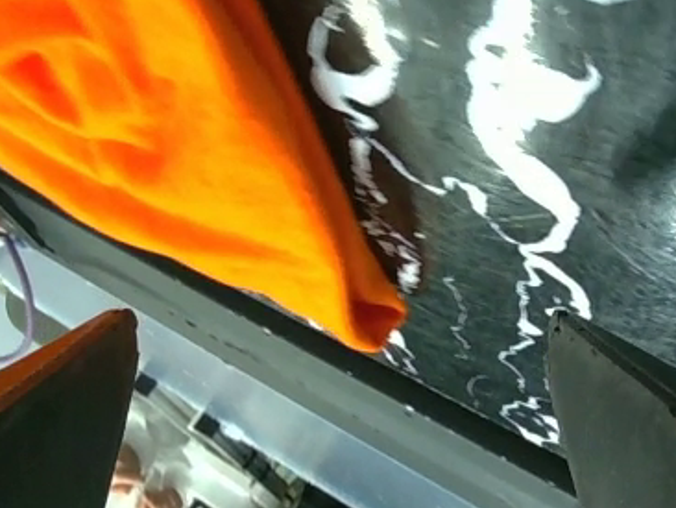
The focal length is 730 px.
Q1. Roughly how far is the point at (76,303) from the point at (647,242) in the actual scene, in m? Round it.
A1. 0.62m

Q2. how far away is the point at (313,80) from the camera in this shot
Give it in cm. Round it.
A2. 17cm

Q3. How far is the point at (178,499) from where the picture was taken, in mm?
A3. 1402mm

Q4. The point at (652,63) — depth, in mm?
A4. 109mm

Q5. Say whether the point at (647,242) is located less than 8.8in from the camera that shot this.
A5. yes

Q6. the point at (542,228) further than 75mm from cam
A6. yes

